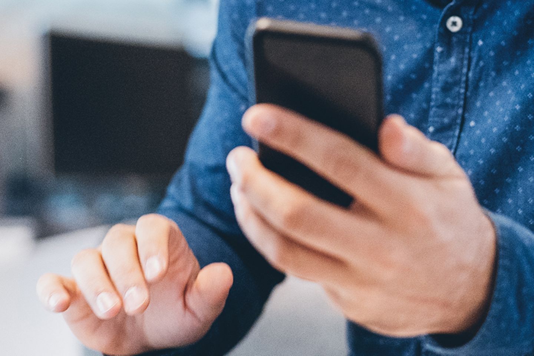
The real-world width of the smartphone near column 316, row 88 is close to 8 cm.
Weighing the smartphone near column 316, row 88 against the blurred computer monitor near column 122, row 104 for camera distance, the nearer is the smartphone.
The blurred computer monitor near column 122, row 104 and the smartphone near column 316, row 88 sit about 103 cm from each other.
